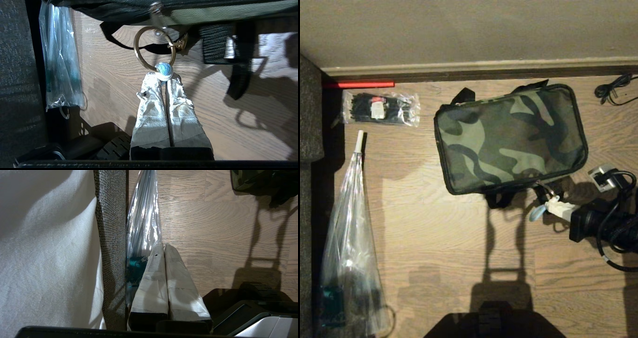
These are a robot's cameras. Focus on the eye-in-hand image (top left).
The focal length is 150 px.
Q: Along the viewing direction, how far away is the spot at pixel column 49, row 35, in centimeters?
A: Its depth is about 51.1 centimeters.
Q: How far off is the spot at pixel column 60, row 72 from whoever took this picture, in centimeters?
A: Somewhere near 53.9 centimeters.
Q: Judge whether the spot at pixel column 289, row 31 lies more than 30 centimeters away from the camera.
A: No.
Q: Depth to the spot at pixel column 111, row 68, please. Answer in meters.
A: About 0.438 meters.
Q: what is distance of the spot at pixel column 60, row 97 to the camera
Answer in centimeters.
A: 57.3 centimeters, roughly.
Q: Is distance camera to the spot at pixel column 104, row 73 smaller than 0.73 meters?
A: Yes.
